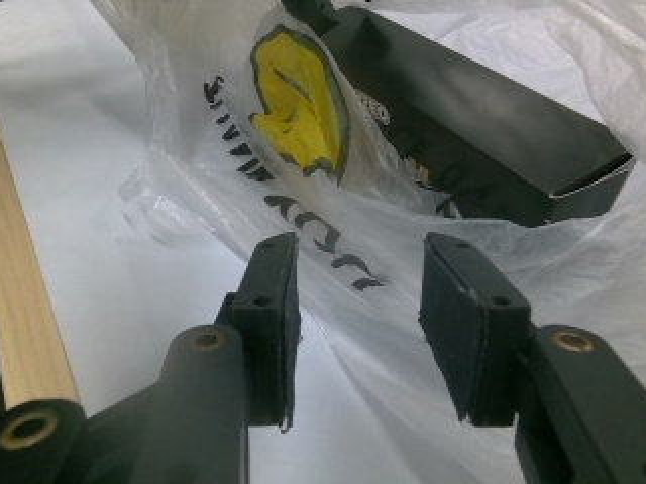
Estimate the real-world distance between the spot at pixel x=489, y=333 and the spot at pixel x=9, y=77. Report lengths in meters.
My estimate is 0.434 meters.
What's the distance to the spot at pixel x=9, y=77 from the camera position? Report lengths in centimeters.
It's about 36.0 centimeters away.
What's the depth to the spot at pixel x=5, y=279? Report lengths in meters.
The depth is 0.216 meters.
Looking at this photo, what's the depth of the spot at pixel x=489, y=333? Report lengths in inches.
2.8 inches.
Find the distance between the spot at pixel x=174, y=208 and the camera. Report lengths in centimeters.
It's 23.2 centimeters away.
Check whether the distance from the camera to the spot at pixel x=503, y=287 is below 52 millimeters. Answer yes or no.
no
